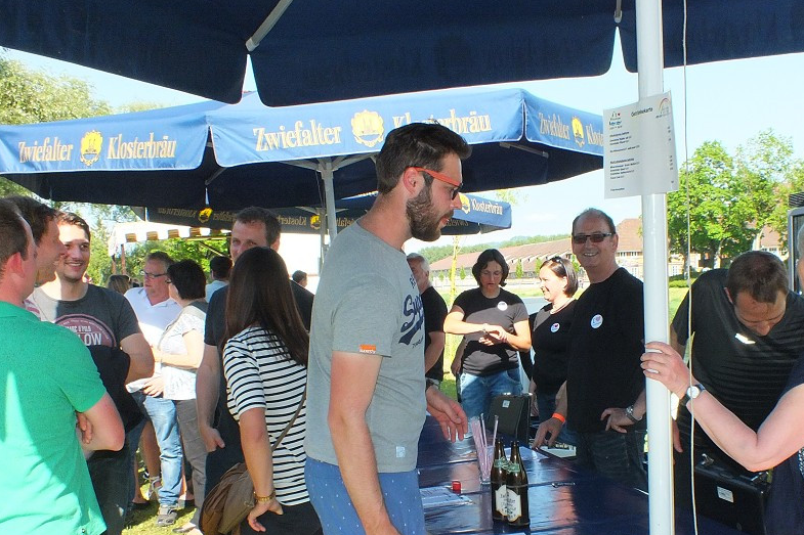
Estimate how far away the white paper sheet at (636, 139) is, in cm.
174.2
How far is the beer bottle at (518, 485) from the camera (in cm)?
246.9
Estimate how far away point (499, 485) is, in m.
2.567
